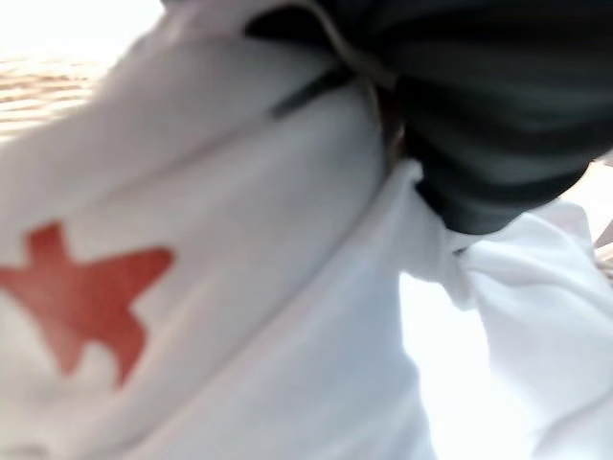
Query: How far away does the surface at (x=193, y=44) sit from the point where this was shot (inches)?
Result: The depth is 3.1 inches.
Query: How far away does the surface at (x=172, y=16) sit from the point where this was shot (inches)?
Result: The depth is 3.0 inches.
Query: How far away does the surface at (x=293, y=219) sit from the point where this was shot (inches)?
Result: The depth is 3.0 inches.
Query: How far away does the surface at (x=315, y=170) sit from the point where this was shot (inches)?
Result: The depth is 3.1 inches.
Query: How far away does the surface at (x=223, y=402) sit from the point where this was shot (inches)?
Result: The depth is 2.5 inches.
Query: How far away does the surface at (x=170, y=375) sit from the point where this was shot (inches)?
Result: The depth is 2.6 inches.
